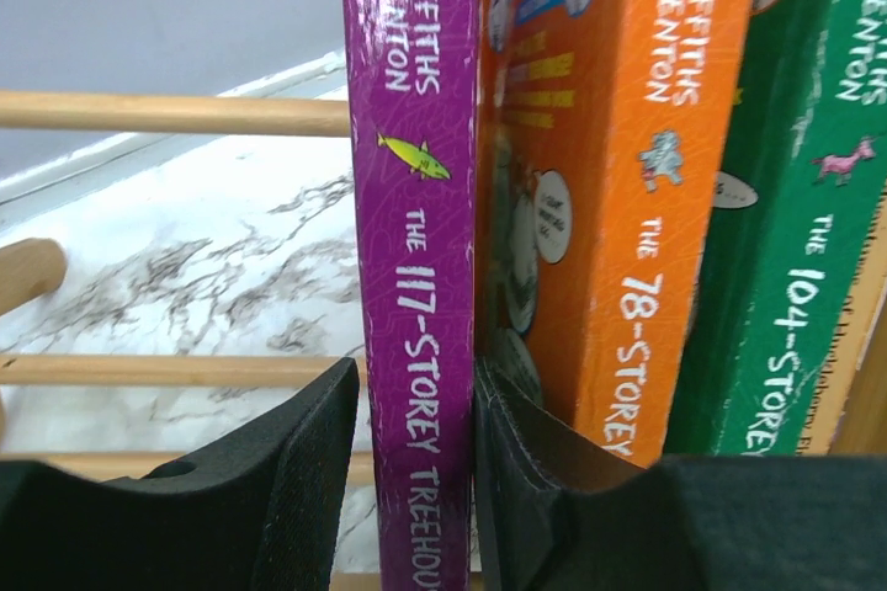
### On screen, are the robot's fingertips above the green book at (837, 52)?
No.

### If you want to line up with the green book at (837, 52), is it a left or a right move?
The green book at (837, 52)? right.

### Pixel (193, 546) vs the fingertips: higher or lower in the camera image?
Pixel (193, 546) is lower in the camera image.

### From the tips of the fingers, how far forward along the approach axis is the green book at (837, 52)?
About 0.5 inches.

